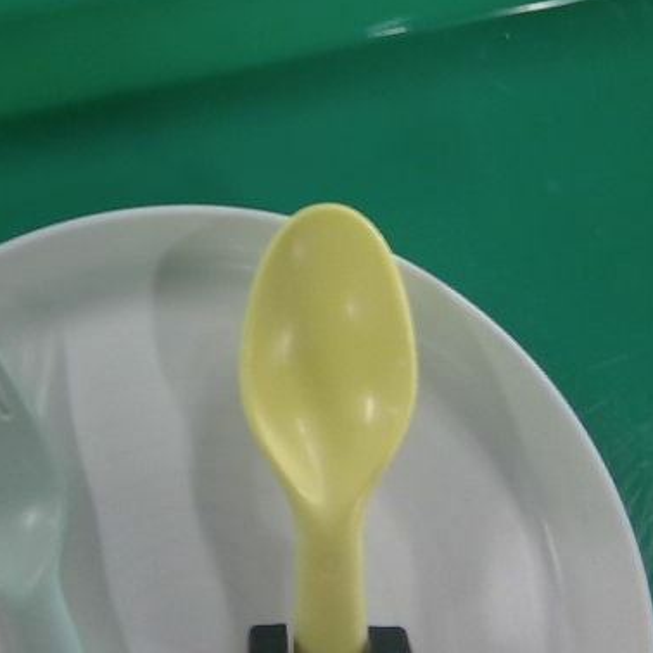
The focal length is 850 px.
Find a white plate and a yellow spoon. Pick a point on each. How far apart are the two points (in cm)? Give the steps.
White plate: pixel (500, 536), depth ~ 18.7 cm
Yellow spoon: pixel (327, 349), depth ~ 17.4 cm
Difference in the image plane ~ 5.7 cm
Depth difference = 18.7 - 17.4 = 1.3 cm
Straight-line distance = sqrt(difference in the image plane**2 + depth difference**2) = sqrt(5.7**2 + 1.3**2) = 5.8 cm
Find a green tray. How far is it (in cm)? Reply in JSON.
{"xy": [541, 56], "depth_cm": 20.7}
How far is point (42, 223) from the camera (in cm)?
19.6
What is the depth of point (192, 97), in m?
0.20
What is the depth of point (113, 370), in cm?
18.8
